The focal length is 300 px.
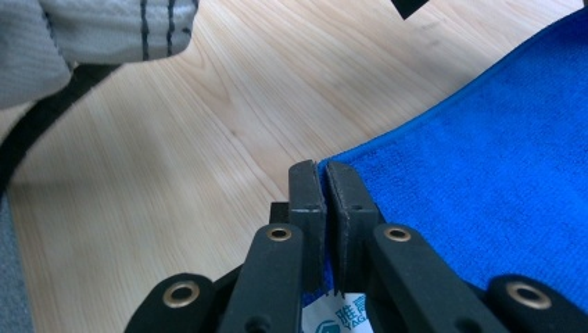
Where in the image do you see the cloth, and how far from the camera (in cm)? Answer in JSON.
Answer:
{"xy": [486, 167], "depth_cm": 16.9}

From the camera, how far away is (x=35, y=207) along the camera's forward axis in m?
0.152

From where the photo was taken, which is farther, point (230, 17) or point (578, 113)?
point (230, 17)

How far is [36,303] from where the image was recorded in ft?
0.417

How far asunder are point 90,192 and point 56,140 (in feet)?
0.156

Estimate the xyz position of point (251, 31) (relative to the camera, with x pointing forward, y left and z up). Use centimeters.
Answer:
(24.7, 3.4, 11.1)

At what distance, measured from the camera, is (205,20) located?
0.836 ft

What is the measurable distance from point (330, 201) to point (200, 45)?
0.646 ft

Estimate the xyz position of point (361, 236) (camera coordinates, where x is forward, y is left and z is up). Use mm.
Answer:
(76, -17, -18)

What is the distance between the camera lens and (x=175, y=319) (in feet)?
0.165

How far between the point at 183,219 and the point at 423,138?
14.3 centimetres

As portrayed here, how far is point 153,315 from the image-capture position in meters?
0.051

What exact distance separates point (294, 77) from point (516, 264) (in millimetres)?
167

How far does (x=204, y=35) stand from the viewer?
0.242 metres

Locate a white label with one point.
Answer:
(333, 319)

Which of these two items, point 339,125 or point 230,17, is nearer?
point 339,125

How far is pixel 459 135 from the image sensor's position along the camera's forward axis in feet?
0.596

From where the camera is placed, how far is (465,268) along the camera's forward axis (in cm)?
12.4

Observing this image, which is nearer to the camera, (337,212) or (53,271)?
(337,212)
